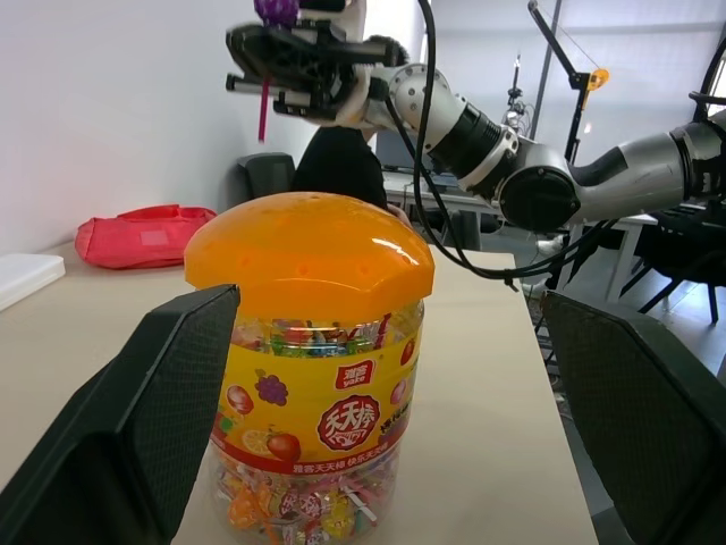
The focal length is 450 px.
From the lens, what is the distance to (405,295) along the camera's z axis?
219mm

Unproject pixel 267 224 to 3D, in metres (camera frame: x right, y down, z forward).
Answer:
(-0.046, -0.025, 0.221)

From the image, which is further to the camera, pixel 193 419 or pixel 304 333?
pixel 304 333

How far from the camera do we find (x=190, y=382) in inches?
2.89

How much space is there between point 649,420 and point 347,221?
6.88 inches

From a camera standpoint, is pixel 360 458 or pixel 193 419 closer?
pixel 193 419

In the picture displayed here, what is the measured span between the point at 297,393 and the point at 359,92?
0.218m

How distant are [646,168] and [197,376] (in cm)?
40.7

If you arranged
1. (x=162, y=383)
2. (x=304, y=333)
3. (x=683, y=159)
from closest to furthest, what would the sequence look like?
(x=162, y=383), (x=304, y=333), (x=683, y=159)

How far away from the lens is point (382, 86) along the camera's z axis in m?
0.342

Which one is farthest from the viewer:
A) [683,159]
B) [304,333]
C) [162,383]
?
[683,159]

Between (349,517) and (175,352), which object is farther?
(349,517)

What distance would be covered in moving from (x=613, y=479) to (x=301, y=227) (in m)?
0.170

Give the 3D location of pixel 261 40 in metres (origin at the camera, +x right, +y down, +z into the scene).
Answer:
(-0.058, -0.137, 0.258)

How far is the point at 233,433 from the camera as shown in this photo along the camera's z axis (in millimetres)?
231

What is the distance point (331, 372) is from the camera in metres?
0.211

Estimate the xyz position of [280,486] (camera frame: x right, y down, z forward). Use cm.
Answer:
(-4.4, 11.5, 24.1)

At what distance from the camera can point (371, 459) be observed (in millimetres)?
250

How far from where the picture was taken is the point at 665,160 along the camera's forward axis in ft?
1.192

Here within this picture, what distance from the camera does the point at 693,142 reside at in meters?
0.358

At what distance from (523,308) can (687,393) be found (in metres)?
0.618

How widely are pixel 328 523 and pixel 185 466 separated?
0.223 meters

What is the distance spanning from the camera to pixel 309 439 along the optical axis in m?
0.225
